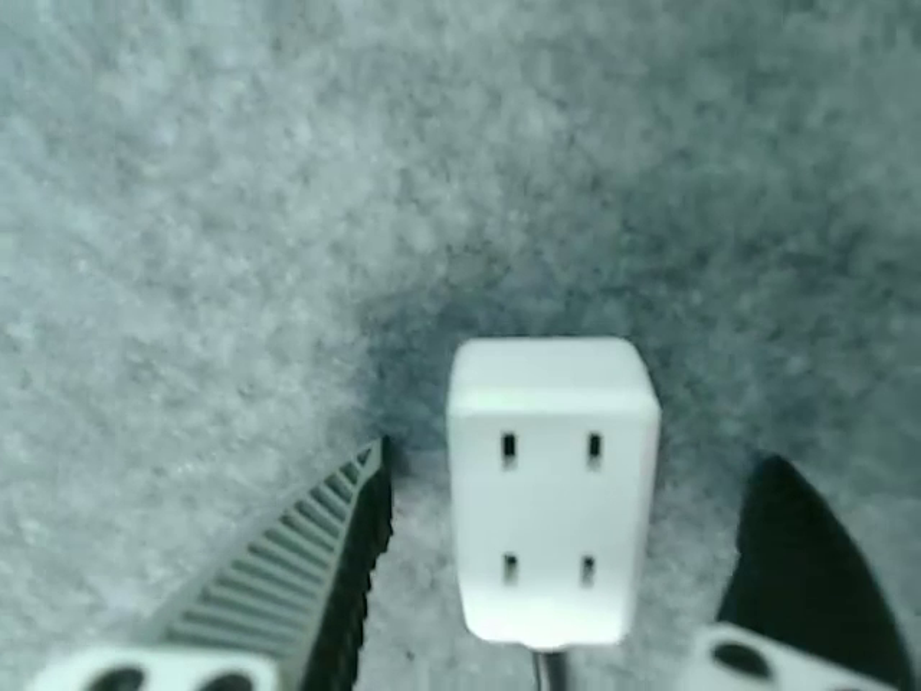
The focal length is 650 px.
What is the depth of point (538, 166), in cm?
10.5
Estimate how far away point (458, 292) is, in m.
0.112
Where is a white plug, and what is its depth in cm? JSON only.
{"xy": [551, 416], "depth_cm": 9.2}
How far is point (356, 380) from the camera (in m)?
0.119
